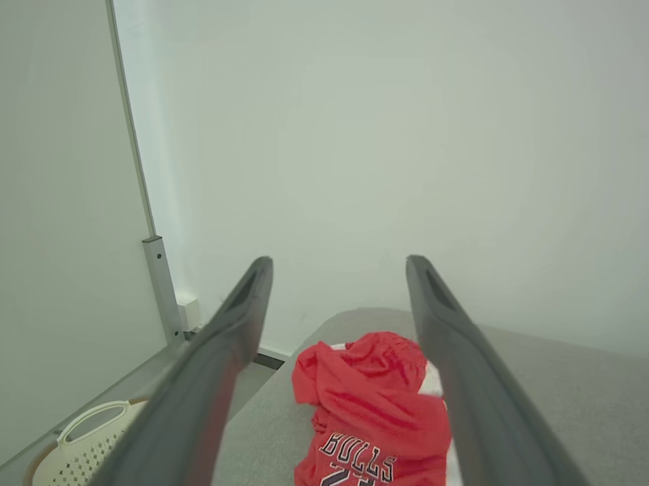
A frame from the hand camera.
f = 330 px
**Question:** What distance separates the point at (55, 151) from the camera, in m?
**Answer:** 0.631 meters

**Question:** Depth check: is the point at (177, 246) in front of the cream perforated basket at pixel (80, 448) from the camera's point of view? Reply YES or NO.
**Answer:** NO

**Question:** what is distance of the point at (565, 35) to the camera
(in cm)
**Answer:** 44.8 centimeters

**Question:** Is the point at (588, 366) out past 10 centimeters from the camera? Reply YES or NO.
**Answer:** YES

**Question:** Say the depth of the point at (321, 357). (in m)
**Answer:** 0.310 meters

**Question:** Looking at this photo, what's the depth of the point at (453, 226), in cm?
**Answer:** 57.5 centimeters

